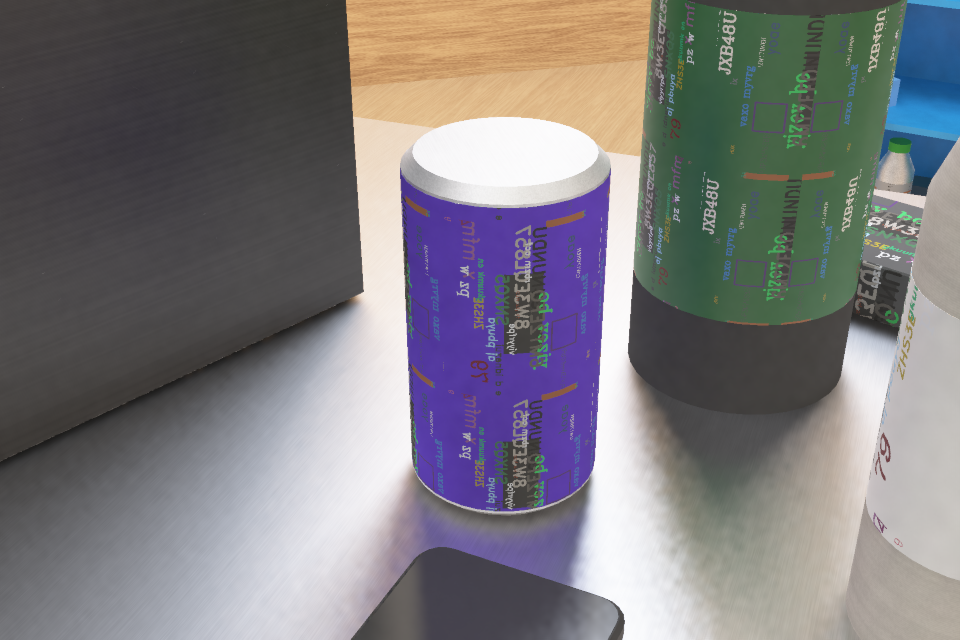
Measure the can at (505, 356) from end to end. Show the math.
Actual span: about 13.2 cm
Edge pixels: (505, 117), (505, 514)
Apparent span = 514 - 117 = 397 px
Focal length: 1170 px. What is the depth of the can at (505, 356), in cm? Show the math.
Distance = focal length * actual span / apparent span = 1170 * 13.2 / 397 = 38.9 cm
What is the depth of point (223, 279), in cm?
47.2
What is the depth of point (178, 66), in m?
0.423
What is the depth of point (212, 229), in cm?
45.9
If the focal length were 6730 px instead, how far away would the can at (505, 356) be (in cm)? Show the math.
Distance = focal length * actual span / apparent span = 6730 * 13.2 / 397 = 223.8 cm
